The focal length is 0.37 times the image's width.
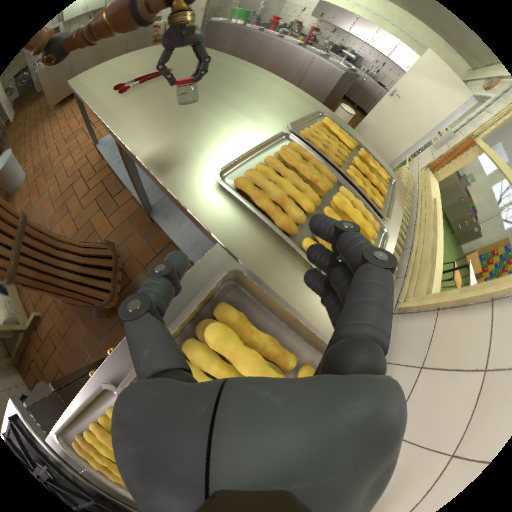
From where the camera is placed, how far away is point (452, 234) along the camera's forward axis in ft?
9.573

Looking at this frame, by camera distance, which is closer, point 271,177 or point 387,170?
point 271,177

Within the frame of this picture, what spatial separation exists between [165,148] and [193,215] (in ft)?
0.724

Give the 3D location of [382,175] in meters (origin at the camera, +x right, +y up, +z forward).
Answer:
(0.508, 0.323, 0.590)

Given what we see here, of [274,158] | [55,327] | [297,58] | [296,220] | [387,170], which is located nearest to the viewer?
[296,220]

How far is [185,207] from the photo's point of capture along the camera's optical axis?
14.55 inches

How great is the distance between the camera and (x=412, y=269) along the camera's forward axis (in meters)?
0.592

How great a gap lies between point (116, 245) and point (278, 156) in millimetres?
1145

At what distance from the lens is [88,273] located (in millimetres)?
622

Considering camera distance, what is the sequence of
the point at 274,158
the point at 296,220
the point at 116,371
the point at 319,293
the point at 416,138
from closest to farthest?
the point at 319,293 → the point at 116,371 → the point at 296,220 → the point at 274,158 → the point at 416,138

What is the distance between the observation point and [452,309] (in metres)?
0.327

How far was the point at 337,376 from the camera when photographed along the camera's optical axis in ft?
0.109

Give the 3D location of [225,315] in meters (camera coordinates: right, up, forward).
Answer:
(-0.050, -0.097, 0.294)

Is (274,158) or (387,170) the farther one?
(387,170)

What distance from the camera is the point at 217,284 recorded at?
10.64 inches

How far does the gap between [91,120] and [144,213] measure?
1662 millimetres

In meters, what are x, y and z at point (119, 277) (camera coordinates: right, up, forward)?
(-0.677, -0.107, 0.761)

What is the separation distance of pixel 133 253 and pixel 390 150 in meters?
3.408

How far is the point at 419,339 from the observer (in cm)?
38.1

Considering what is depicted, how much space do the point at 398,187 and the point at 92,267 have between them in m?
1.501

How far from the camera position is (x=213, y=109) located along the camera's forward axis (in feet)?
1.567

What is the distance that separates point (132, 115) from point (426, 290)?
1165 mm

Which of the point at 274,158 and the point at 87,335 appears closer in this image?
the point at 274,158
